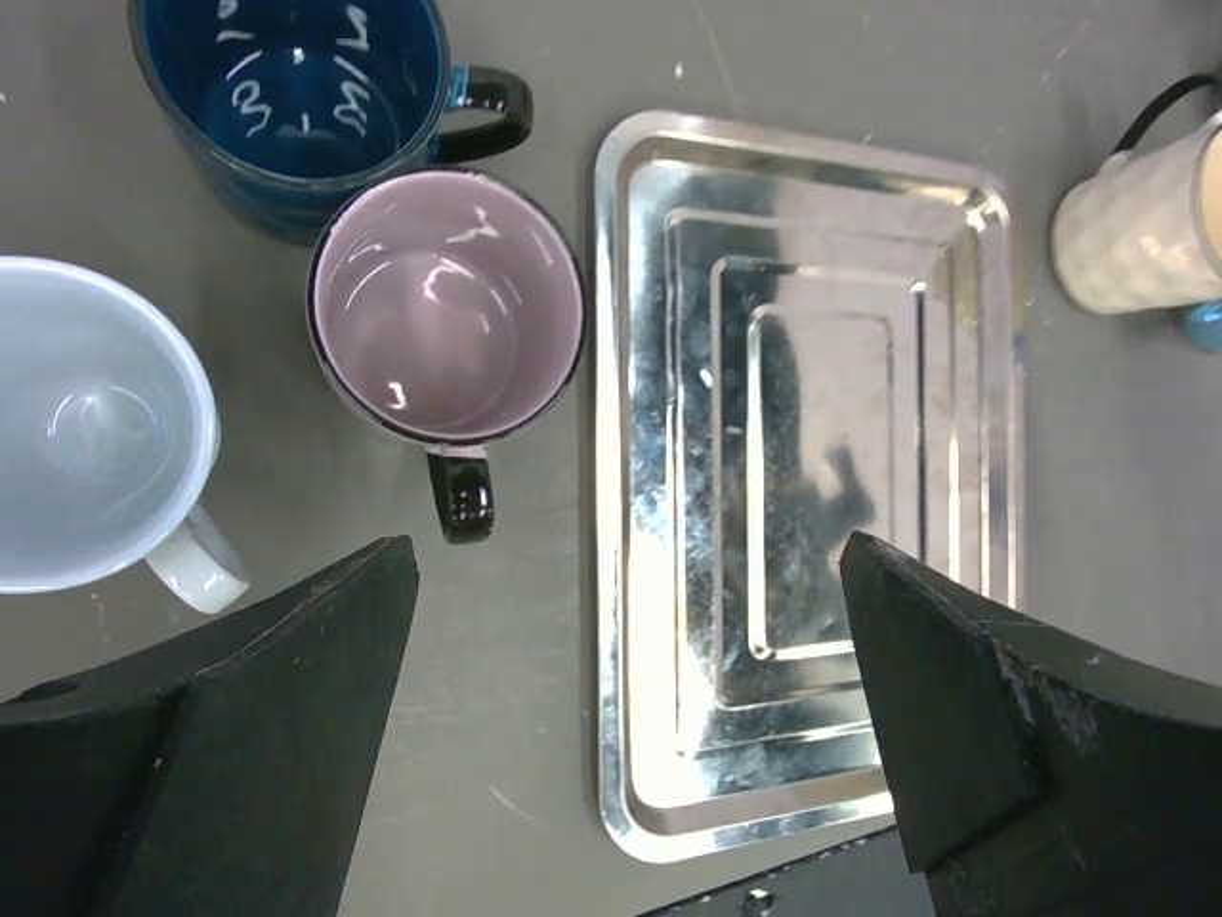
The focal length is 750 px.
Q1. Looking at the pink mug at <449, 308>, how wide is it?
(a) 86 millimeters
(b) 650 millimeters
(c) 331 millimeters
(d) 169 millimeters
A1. a

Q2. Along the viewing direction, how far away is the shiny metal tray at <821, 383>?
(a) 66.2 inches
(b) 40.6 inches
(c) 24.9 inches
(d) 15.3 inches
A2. d

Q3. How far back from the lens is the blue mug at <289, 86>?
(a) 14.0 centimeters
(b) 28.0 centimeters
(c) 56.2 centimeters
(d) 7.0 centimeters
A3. b

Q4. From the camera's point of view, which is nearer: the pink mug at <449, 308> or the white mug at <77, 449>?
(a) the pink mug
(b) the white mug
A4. b

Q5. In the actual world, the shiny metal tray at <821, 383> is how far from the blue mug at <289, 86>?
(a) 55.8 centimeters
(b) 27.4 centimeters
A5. b

